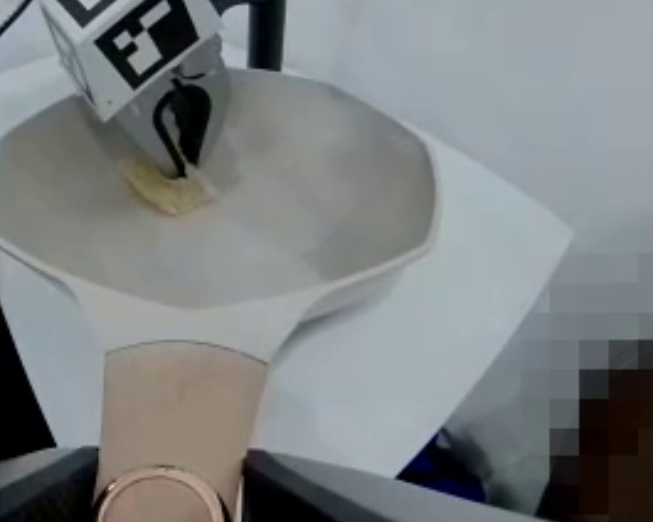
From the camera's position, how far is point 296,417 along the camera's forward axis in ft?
0.706

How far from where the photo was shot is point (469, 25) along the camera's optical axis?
1.143ft

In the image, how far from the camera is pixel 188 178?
12.38 inches

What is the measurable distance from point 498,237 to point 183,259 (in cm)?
27.4

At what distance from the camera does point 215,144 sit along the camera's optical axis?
1.050 ft

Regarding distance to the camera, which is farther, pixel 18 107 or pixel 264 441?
pixel 18 107

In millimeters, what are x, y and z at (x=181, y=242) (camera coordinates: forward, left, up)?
(286, 115, 16)

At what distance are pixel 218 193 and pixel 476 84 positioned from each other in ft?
0.916

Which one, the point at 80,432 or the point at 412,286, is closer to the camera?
the point at 80,432

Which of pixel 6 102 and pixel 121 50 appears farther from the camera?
pixel 6 102

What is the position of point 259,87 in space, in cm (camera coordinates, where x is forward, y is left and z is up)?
(31.0, 5.0, 15.1)

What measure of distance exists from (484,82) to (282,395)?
347 millimetres

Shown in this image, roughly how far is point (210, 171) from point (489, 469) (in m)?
0.596

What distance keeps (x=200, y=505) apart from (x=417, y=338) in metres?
0.212

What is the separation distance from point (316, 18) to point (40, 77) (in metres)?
0.402

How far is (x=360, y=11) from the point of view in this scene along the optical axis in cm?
41.2

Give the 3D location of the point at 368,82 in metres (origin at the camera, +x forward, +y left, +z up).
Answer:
(0.456, -0.060, 0.215)

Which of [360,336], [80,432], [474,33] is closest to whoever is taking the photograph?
[80,432]

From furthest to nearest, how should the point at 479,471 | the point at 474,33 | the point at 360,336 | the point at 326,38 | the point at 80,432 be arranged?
1. the point at 479,471
2. the point at 326,38
3. the point at 474,33
4. the point at 360,336
5. the point at 80,432

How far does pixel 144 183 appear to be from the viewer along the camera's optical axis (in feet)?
0.961

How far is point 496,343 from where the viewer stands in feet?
0.916

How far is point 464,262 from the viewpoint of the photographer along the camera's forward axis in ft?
1.054

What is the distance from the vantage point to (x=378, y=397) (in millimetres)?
235
